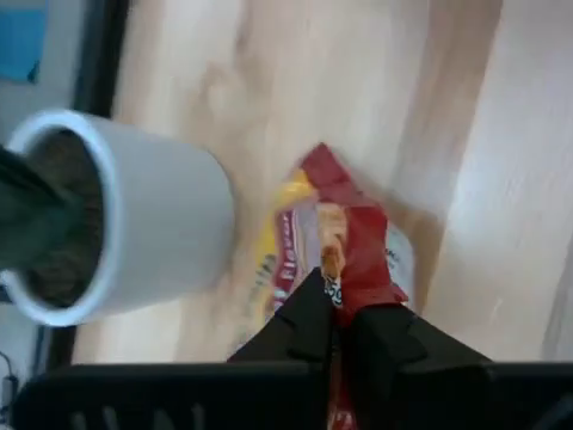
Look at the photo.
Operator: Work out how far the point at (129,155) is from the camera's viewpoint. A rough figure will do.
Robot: 167 mm
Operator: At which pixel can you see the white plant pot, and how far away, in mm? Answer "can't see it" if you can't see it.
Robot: (121,215), 153 mm
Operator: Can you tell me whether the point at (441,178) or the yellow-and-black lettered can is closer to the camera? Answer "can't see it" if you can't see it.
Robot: can't see it
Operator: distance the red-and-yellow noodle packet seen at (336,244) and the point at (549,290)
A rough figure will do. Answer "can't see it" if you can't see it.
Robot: 111 mm
